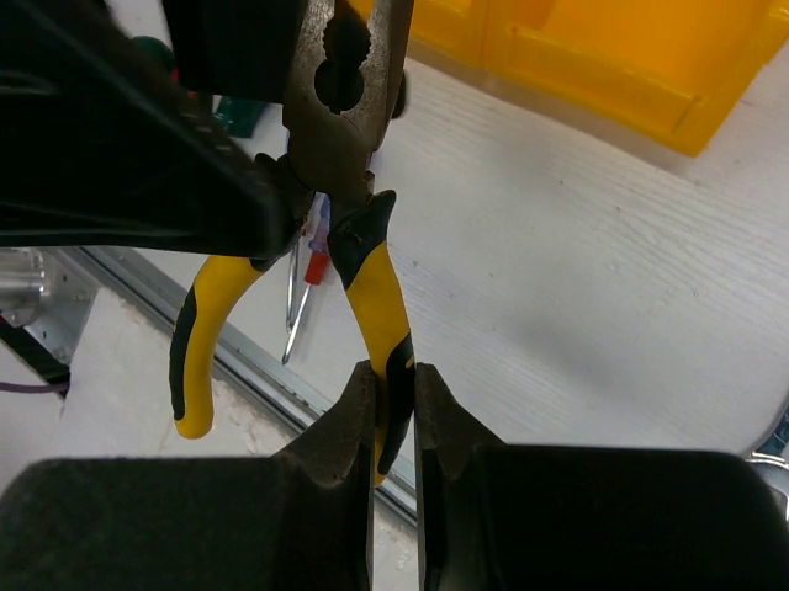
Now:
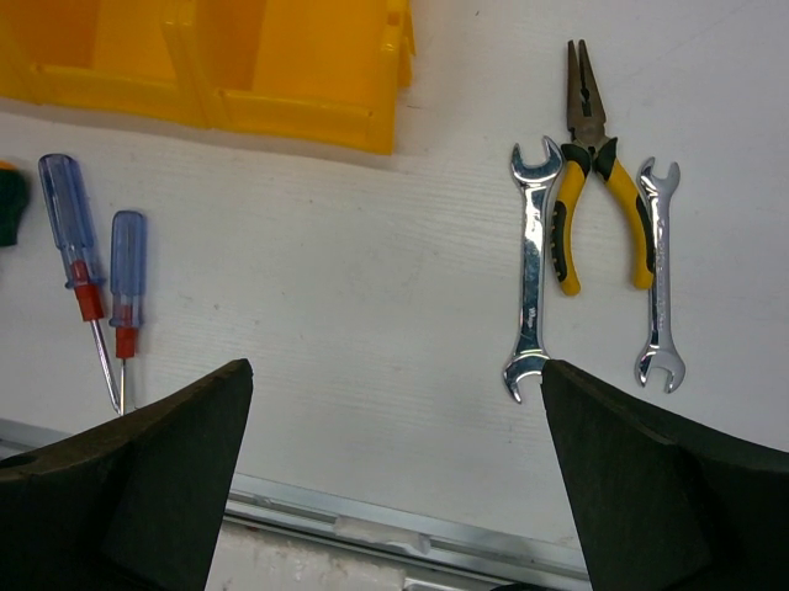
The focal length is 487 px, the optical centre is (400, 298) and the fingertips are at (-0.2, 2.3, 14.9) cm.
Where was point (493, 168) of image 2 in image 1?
out of view
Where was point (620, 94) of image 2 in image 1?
out of view
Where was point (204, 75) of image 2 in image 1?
[504, 5]
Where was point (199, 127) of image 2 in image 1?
[471, 64]
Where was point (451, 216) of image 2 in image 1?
[737, 255]
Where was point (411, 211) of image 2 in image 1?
[684, 232]
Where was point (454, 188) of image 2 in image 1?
[755, 222]
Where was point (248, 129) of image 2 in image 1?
[525, 79]
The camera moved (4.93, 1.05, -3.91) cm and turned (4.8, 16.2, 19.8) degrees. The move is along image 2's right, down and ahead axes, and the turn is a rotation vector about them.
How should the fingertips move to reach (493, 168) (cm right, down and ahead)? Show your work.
In image 1: out of view, so can't triangulate
Estimated depth ~ 31.8 cm
Right of the camera = (x - centre x) * depth / focal length = (493 - 400) * 31.8 / 487 = 6.1 cm
Down from the camera = (y - centre y) * depth / focal length = (168 - 298) * 31.8 / 487 = -8.5 cm
Offset = (right, down, depth) - fingertips = (6.1, -8.5, 31.8) - (-0.2, 2.3, 14.9) = (6.3, -10.8, 16.9) cm
Between the fingers? no
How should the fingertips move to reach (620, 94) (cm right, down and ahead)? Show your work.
In image 1: out of view, so can't triangulate
Estimated depth ~ 30.8 cm
Right of the camera ~ 14.1 cm
Down from the camera ~ -13.1 cm
Offset = (right, down, depth) - fingertips = (14.1, -13.1, 30.8) - (-0.2, 2.3, 14.9) = (14.3, -15.4, 15.9) cm
Between the fingers? no
